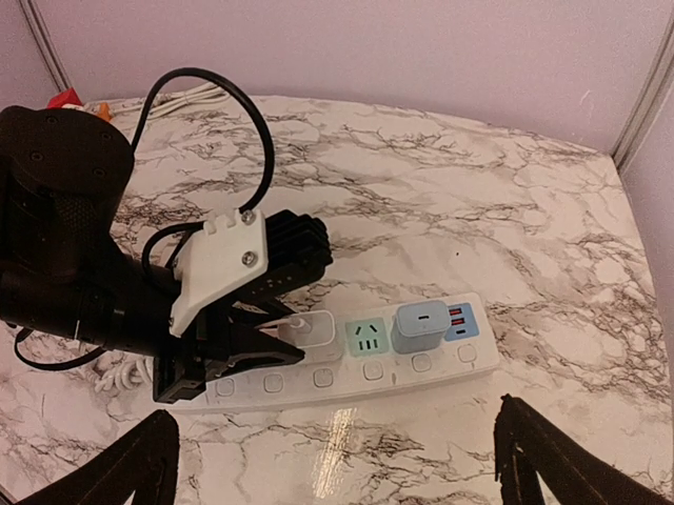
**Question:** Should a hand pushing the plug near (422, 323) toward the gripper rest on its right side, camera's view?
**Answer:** yes

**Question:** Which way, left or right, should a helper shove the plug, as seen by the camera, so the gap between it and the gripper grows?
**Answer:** right

